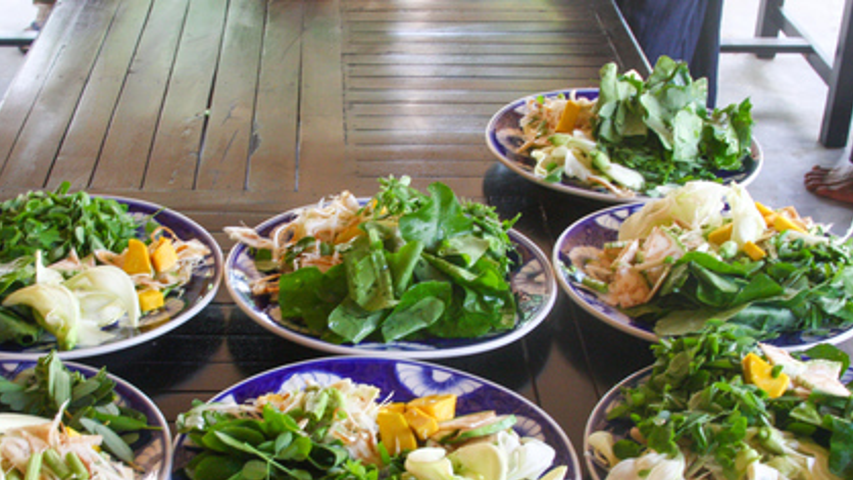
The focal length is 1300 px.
How far into the scene is the leafy green herb near (411,272), counting from the camera? Round it. Say it as you would aloud.

forty inches

What size is the leafy green herb near (411,272) along its longest edge? Round it. Say it as you would aloud.

eight inches

